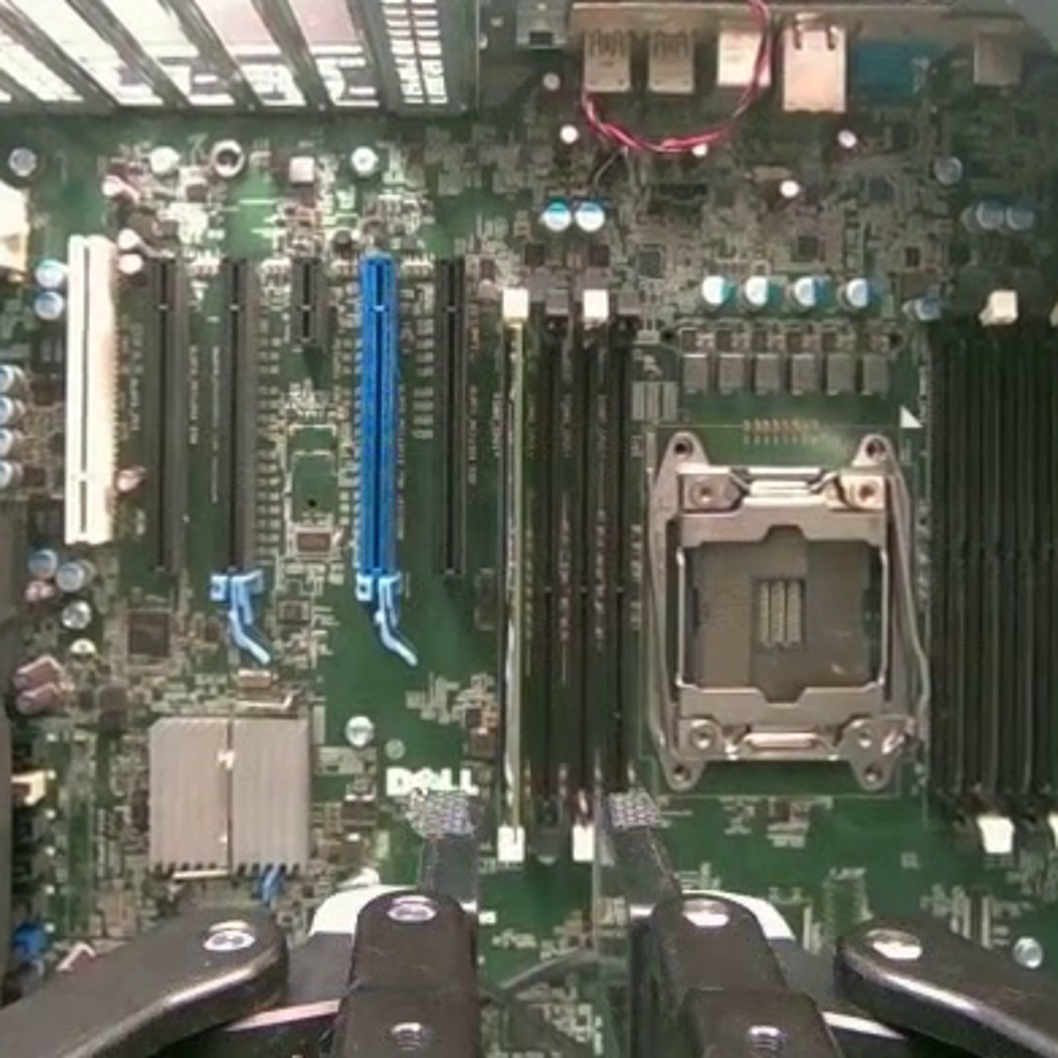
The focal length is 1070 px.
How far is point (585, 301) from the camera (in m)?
0.296
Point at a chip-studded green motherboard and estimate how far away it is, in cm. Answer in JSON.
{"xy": [777, 266], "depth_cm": 31.5}
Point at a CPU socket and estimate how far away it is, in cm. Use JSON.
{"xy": [786, 634], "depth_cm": 31.1}
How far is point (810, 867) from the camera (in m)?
0.313
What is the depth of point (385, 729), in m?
0.313
